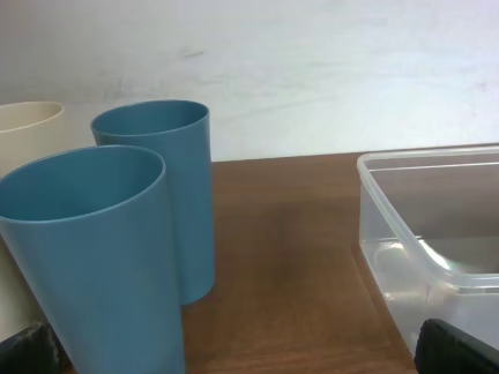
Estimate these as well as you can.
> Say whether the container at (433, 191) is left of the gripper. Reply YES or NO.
NO.
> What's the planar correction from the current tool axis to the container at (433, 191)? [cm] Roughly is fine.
20 centimeters to the right; 8 centimeters down.
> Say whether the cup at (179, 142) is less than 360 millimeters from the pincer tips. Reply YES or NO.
YES.
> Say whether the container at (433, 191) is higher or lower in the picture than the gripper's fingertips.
Higher.
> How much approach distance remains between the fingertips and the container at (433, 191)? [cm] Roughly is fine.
28 centimeters.
